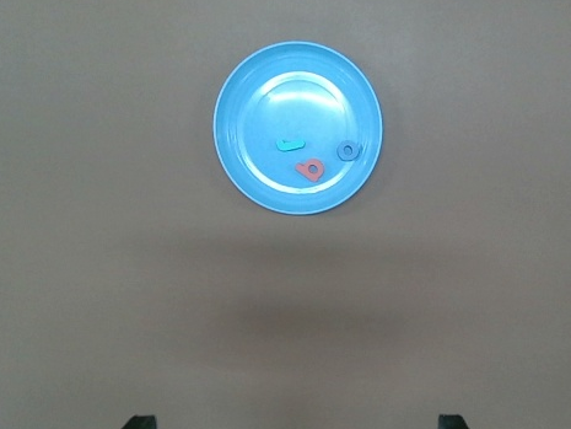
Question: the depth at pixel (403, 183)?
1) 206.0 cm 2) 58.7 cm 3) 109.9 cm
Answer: 2)

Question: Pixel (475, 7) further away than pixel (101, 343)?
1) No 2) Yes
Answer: 1)

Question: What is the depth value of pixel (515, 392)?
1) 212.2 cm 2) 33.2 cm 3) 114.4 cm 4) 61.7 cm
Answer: 4)

